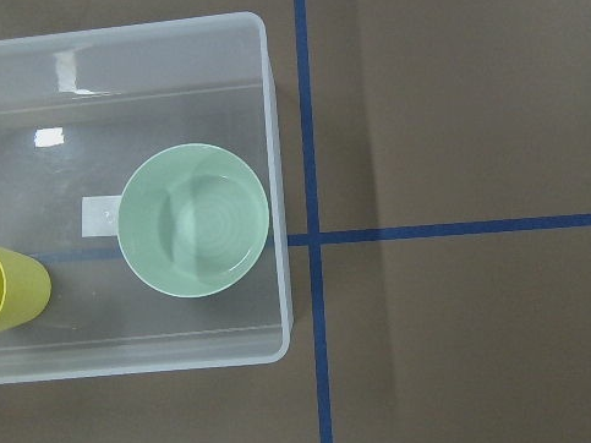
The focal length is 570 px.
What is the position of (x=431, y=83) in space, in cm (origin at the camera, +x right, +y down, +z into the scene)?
(11.7, -11.8, 48.3)

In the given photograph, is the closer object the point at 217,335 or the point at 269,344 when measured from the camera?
the point at 269,344

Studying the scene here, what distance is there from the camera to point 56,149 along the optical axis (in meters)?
0.52

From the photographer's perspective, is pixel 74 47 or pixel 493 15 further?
pixel 493 15

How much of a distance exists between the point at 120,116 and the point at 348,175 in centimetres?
20.8

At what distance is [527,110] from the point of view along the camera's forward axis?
0.47 m

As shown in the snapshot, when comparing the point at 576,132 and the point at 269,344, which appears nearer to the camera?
the point at 269,344

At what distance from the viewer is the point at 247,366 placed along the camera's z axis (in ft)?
1.56

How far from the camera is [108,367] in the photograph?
0.40 meters

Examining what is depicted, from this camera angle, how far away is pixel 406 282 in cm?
46.8

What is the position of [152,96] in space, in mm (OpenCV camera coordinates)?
(-126, -111, 511)

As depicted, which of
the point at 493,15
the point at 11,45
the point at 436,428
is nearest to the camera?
the point at 11,45

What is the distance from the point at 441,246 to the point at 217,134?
0.21 meters

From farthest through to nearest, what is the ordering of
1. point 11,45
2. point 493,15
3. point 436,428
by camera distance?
point 493,15 → point 436,428 → point 11,45

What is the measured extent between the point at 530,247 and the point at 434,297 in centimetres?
8.9

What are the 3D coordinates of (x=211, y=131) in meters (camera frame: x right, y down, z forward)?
(-0.074, -0.079, 0.502)

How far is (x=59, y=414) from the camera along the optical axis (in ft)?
1.60

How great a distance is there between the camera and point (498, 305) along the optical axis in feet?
1.50

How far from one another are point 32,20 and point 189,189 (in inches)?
8.54

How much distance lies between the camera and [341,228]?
0.48 m

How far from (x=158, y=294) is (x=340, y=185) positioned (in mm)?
180

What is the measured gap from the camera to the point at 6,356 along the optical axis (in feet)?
1.62

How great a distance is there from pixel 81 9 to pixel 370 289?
36.2cm
